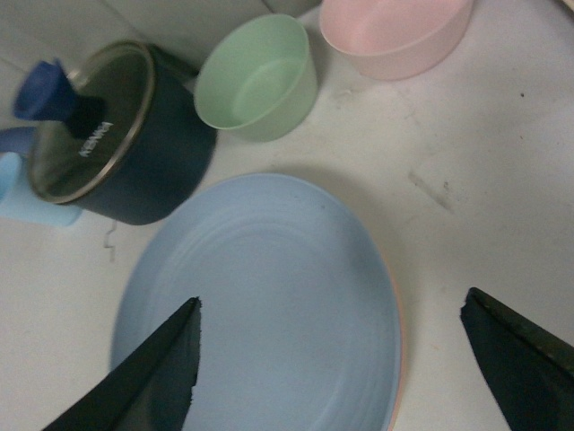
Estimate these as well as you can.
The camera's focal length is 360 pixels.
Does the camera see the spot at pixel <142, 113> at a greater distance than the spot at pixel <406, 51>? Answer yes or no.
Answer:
yes
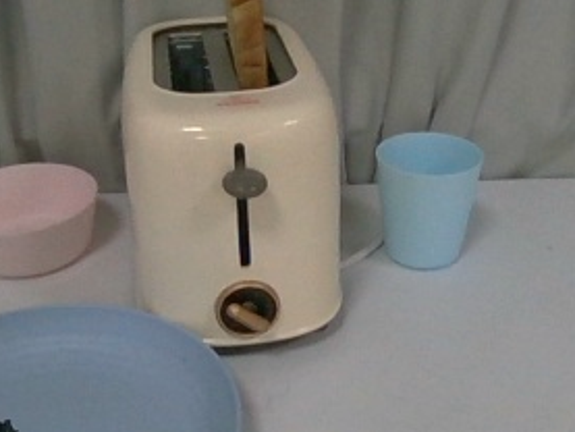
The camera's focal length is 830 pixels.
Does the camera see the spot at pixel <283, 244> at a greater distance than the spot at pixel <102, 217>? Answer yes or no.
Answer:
no
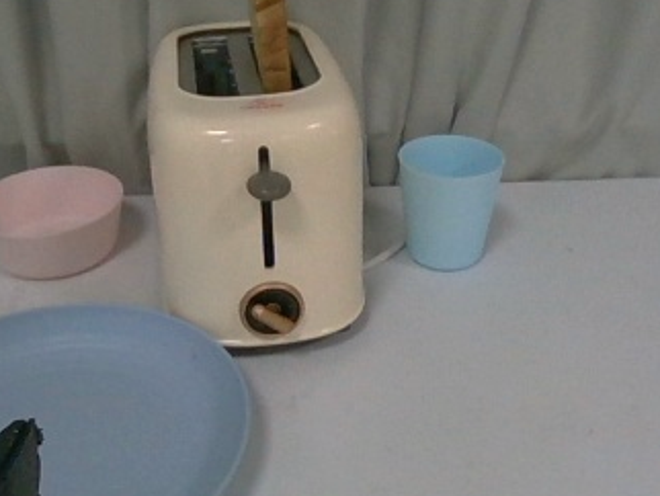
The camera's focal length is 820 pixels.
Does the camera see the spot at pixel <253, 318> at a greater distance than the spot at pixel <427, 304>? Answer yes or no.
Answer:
no
